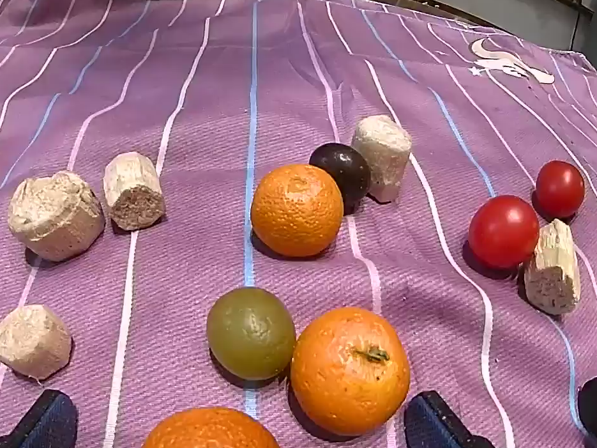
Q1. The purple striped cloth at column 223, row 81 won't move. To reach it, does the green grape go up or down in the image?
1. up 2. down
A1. 1. up

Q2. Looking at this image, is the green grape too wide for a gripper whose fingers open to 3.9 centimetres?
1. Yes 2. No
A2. 2. No

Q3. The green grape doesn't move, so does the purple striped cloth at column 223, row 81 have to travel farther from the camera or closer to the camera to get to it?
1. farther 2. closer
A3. 2. closer

